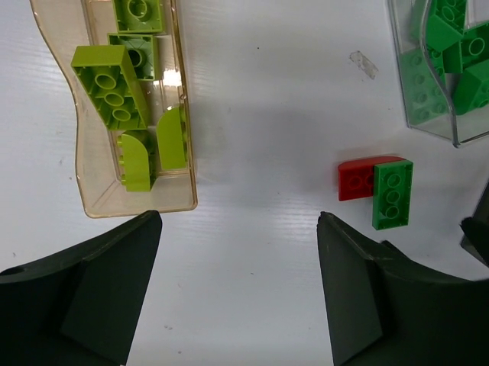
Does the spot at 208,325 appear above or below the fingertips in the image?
Below

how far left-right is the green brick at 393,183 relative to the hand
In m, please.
Right by 0.140 m

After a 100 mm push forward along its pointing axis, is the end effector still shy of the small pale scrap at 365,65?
Yes

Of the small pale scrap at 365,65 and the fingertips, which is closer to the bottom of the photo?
The fingertips

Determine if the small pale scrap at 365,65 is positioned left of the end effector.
No

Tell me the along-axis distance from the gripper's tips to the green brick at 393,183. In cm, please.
9.3 cm

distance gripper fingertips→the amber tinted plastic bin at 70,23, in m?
0.204 m

